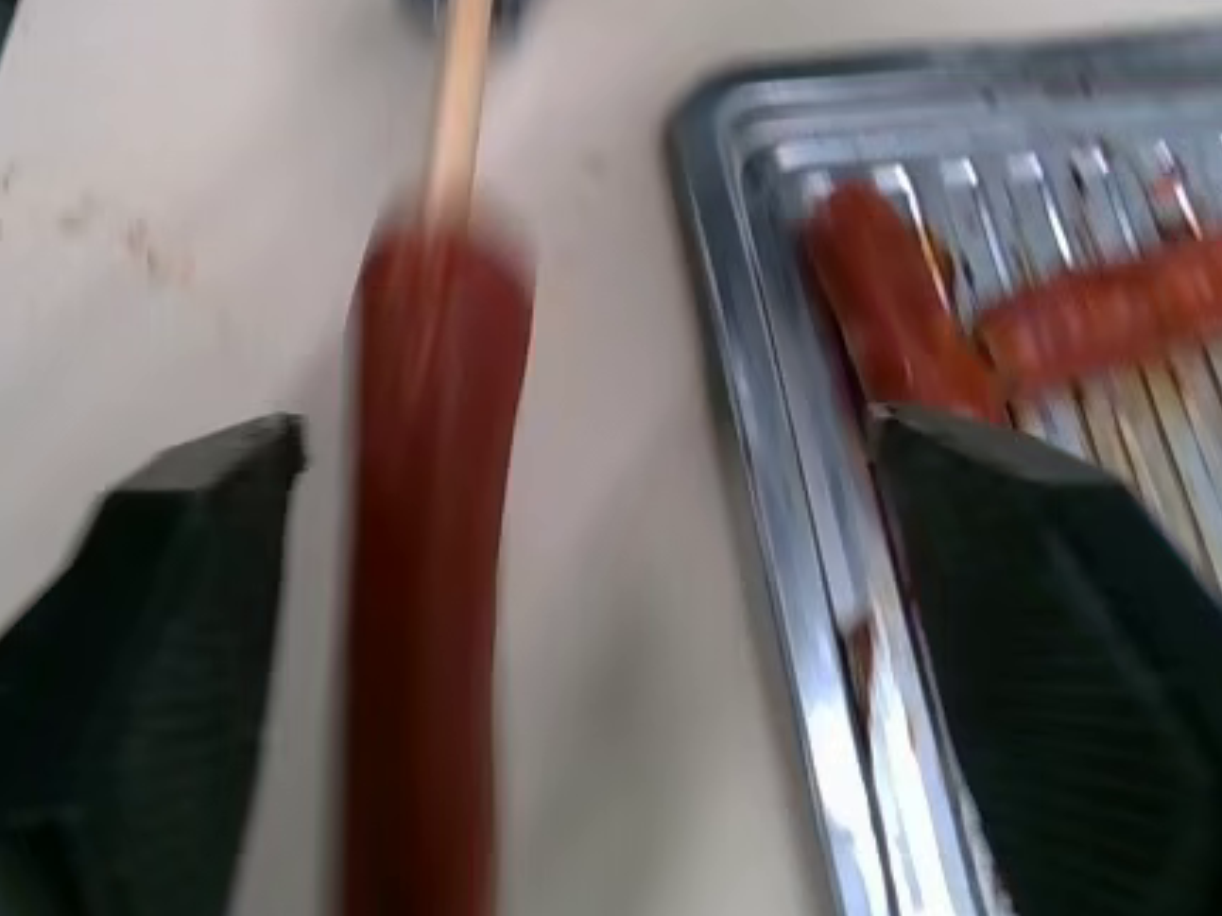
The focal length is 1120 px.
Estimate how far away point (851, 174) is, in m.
0.20
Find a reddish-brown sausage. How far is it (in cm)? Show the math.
Pixel: (908, 347)
Edges: (846, 344), (941, 293)
Apparent size = √((941 - 846)² + (344 - 293)²) = 108 px
True size ≈ 1.8 cm
Distance = focal length · true size / apparent size = 1120 · 1.8 / 108 = 18.7 cm
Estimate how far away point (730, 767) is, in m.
0.17
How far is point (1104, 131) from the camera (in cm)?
20.6
